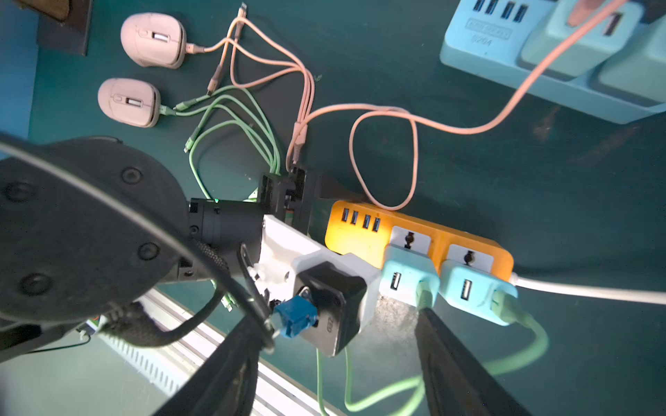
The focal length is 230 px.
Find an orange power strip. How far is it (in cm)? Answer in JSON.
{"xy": [364, 227], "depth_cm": 20.7}
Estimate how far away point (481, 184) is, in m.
0.223
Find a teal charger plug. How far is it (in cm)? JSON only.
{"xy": [468, 289], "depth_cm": 16.6}
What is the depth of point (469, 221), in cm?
22.7
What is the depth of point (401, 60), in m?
0.243
